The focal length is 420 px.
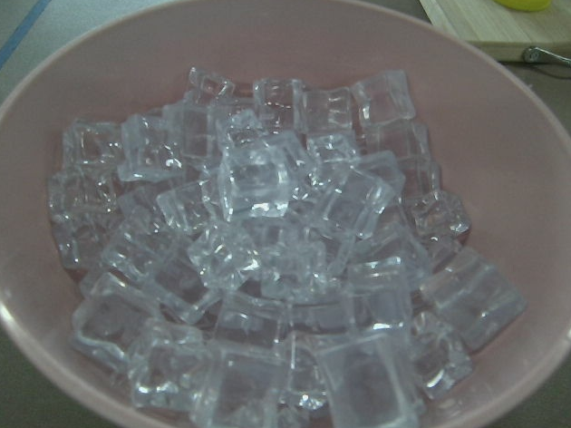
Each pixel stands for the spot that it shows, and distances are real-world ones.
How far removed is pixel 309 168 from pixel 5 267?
0.386ft

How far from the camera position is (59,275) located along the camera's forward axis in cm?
15.3

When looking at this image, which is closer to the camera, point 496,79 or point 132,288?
point 132,288

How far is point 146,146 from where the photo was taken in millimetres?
185

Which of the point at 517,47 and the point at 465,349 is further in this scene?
the point at 517,47

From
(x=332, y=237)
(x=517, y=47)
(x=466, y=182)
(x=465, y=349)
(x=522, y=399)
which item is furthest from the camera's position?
(x=517, y=47)

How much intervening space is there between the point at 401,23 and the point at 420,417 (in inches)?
6.78

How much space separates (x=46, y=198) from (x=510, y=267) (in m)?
0.185

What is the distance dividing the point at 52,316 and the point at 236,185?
0.081 metres

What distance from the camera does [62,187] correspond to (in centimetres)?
16.7

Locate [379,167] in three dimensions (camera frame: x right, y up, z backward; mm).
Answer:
(44, 22, -197)

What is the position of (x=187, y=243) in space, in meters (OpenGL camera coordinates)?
(-0.040, -0.012, -0.173)

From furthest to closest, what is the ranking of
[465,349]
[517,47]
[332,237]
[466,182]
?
[517,47] → [466,182] → [332,237] → [465,349]

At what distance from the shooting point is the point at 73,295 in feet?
0.507

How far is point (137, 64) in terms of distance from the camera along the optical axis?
0.196m

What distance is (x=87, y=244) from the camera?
16.6 centimetres

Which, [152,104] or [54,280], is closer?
[54,280]

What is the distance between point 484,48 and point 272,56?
0.227 metres

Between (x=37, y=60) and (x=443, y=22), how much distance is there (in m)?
0.338

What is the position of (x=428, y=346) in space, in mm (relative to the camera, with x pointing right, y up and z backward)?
(50, -46, -147)

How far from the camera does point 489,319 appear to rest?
0.149m

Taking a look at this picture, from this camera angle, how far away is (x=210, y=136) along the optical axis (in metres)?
0.199

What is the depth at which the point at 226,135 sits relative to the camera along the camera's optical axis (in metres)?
0.197
